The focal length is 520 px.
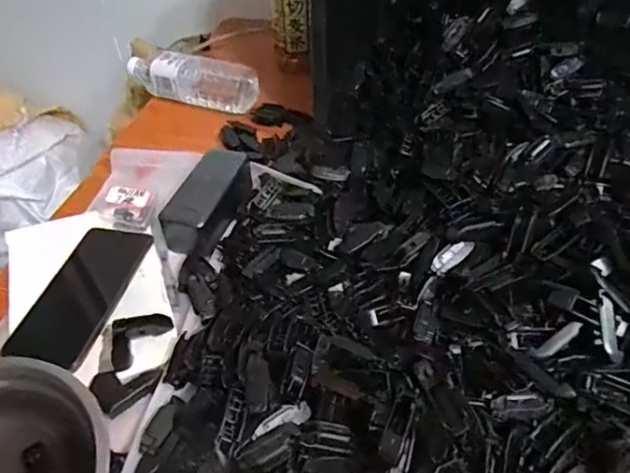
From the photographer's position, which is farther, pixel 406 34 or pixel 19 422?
pixel 406 34

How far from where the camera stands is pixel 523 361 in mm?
393

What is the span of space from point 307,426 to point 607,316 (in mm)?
241

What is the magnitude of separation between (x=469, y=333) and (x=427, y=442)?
0.344ft

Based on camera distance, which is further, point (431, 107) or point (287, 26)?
point (287, 26)

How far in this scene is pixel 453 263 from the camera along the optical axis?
0.472 m

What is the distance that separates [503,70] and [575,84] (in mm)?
81

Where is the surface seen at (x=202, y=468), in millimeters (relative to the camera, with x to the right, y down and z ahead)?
(-79, 162, 360)

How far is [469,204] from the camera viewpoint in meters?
0.498

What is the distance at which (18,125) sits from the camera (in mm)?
1026

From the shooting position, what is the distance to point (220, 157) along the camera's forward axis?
58.0cm

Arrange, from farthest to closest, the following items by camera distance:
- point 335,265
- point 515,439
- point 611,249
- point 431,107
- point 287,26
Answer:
point 287,26 → point 431,107 → point 335,265 → point 611,249 → point 515,439

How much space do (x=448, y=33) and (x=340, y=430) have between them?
511mm

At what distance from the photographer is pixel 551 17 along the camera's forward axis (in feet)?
2.084

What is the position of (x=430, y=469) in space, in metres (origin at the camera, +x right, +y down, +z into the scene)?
(0.080, 0.161, 0.361)

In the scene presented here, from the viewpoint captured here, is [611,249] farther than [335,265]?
No

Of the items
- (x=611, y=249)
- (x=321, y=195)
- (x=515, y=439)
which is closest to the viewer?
(x=515, y=439)

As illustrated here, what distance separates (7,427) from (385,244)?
357 mm

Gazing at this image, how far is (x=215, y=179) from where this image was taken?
22.46 inches

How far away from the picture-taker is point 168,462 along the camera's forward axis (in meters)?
0.382

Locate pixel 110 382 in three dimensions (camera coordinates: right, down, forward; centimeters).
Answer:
(-17.5, 12.5, 43.9)

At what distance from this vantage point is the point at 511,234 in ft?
1.514

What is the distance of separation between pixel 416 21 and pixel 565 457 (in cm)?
54.2
